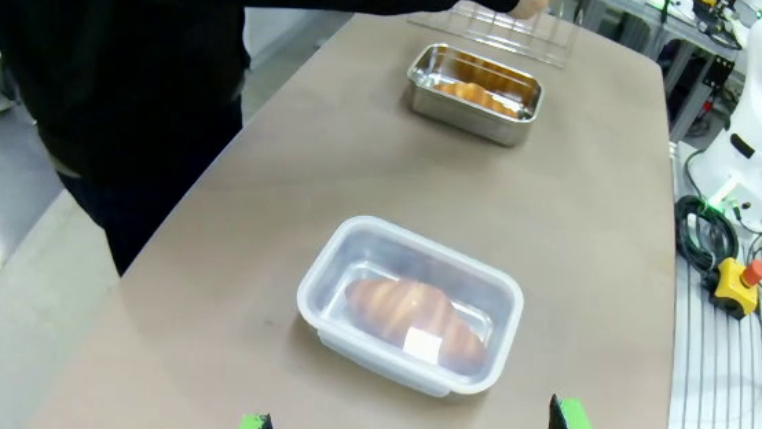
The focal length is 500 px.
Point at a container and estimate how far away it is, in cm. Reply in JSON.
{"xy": [372, 252], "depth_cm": 50.1}
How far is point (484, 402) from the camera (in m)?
0.463
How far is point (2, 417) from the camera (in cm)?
113.3
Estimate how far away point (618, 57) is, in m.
0.901
